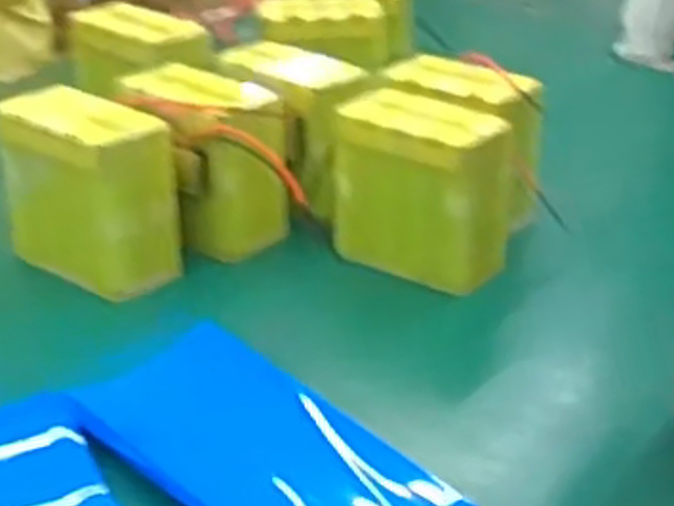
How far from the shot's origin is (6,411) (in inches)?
30.79

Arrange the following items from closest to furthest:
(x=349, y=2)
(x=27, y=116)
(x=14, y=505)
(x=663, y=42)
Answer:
1. (x=14, y=505)
2. (x=27, y=116)
3. (x=349, y=2)
4. (x=663, y=42)

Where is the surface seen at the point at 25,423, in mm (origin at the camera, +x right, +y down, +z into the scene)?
(-203, 113, 783)

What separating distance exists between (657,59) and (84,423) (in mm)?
1013

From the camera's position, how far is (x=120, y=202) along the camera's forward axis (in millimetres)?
943

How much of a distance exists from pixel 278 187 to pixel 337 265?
0.086 m

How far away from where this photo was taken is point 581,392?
87.9 centimetres

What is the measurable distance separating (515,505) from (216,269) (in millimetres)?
401

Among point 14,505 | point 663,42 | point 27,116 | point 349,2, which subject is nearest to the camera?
point 14,505

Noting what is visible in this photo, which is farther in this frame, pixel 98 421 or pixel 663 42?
pixel 663 42

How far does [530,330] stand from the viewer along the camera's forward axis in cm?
99.9

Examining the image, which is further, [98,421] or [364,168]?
[364,168]

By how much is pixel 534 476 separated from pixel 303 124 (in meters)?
0.426

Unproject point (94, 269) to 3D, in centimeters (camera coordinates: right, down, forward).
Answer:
(-19.9, 1.4, 98.0)

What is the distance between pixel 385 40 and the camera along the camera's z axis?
125.7 centimetres

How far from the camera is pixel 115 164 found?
0.927 meters

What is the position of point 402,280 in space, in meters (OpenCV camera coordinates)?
(0.059, 0.024, 1.001)

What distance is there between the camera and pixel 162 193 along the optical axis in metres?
0.966

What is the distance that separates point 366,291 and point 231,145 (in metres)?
0.172

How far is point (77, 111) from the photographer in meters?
0.982

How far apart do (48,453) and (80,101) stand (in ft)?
1.105

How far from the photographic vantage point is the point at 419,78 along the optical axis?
3.519ft
